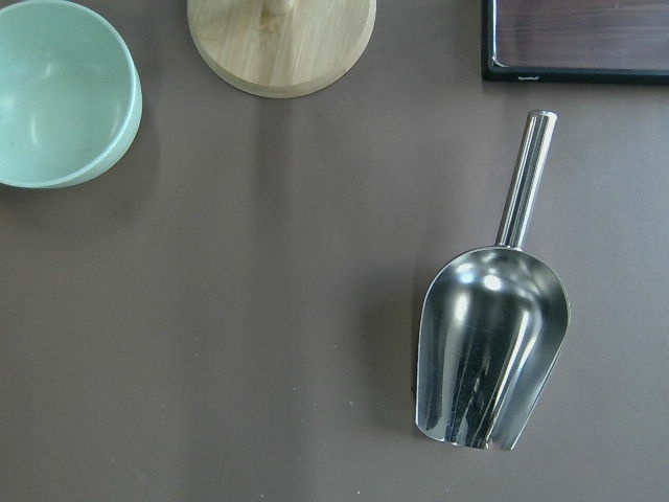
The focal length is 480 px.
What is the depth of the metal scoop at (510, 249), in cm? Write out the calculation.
True size ≈ 23.7 cm
Edge pixels: (462, 445), (546, 110)
Size in pixels = √((546 − 462)² + (445 − 110)²) = 345 px
Depth = focal length × true size / size in pixels = 480 × 23.7 / 345 = 33.0 cm
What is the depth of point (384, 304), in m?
0.37
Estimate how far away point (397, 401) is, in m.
0.36
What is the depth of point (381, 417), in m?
0.36
